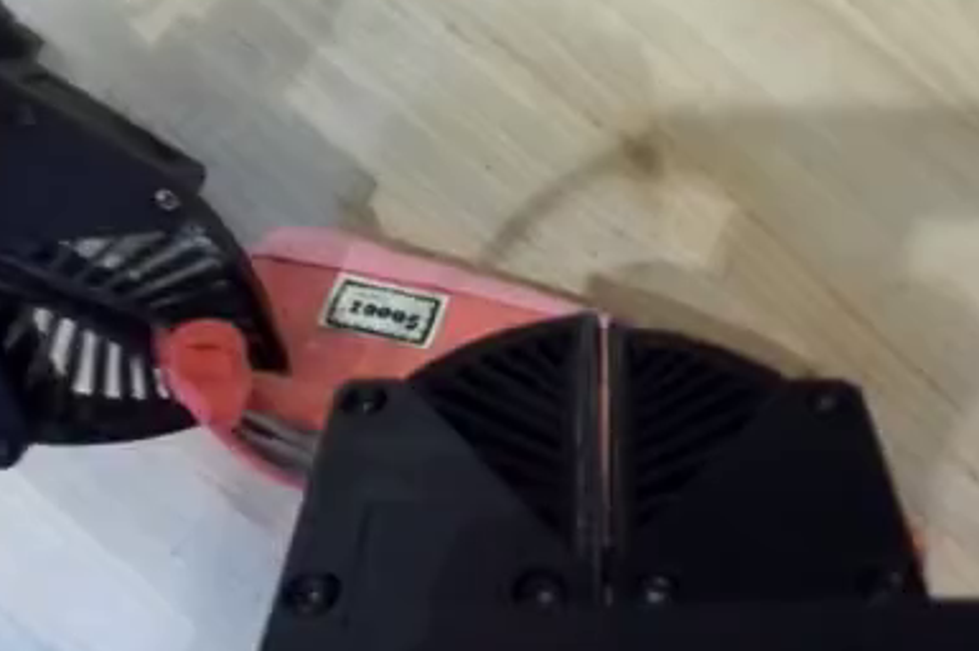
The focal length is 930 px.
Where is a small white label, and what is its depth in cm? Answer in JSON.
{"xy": [382, 311], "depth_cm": 28.7}
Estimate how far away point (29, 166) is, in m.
0.209
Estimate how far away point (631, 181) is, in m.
0.323
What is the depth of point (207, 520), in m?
0.348
